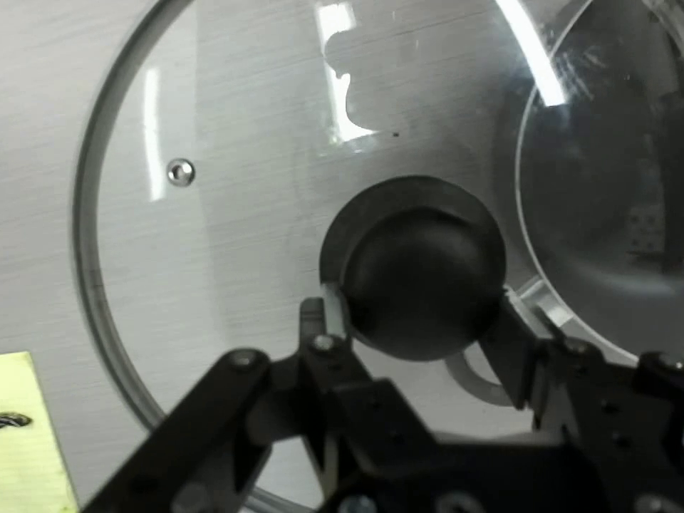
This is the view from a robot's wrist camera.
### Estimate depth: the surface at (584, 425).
9.5 cm.

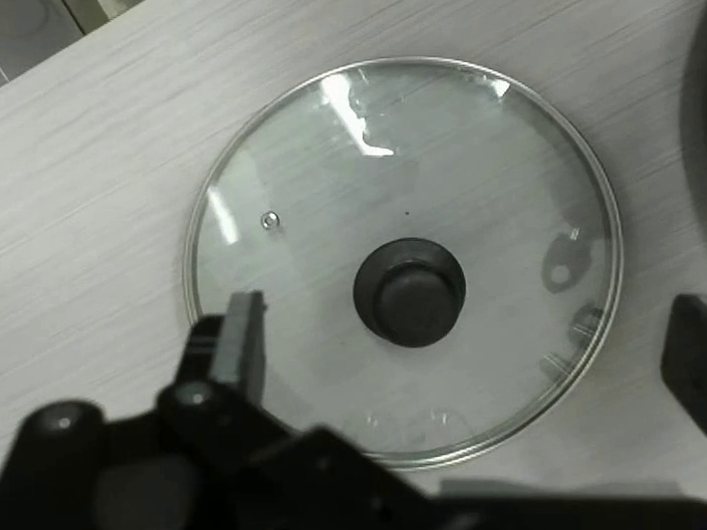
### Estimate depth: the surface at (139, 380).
44.9 cm.

